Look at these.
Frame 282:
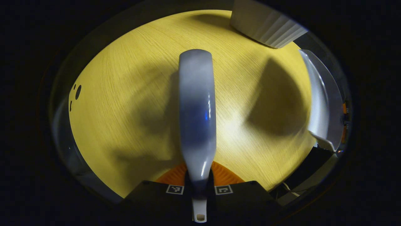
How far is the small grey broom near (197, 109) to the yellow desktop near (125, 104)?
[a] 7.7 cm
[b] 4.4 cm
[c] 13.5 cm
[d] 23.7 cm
[c]
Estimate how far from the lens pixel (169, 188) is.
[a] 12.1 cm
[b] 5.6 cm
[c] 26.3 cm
[b]
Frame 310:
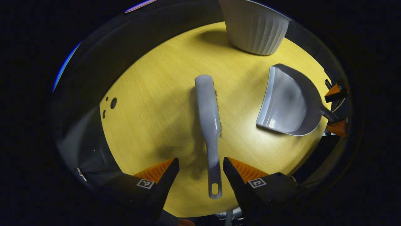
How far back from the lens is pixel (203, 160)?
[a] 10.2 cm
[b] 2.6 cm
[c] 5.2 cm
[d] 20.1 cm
[d]
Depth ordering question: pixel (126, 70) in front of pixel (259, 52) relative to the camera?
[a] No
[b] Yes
[a]
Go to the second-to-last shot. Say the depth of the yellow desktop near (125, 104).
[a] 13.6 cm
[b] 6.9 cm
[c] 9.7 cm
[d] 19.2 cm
[a]
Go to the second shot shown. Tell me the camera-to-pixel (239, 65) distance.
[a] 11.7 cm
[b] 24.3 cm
[b]
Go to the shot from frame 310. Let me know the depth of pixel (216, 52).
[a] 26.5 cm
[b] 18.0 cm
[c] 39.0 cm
[a]
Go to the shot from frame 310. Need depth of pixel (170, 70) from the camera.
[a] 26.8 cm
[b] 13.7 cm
[a]
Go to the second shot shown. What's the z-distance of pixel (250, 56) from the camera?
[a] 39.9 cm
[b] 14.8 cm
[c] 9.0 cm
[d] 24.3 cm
[d]
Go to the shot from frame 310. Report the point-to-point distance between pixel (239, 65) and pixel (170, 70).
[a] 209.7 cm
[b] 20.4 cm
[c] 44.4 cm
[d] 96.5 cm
[b]
